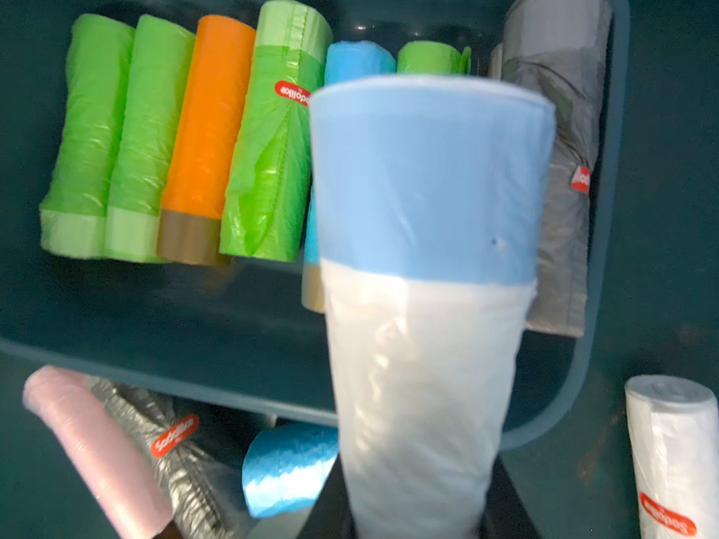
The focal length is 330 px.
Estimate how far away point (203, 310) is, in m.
0.23
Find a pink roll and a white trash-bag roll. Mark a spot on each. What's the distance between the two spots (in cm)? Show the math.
Pink roll: pixel (114, 470), depth ≈ 21.5 cm
White trash-bag roll: pixel (434, 149), depth ≈ 5.4 cm
Difference in the image plane ≈ 23.9 cm
Depth difference = 21.5 − 5.4 = 16.1 cm
Distance = √(difference in the image plane² + depth difference²) = √(23.9² + 16.1²) = 28.8 cm
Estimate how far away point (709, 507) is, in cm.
18.1
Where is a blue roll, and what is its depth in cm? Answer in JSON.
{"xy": [292, 454], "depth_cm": 20.2}
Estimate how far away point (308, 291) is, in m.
0.20
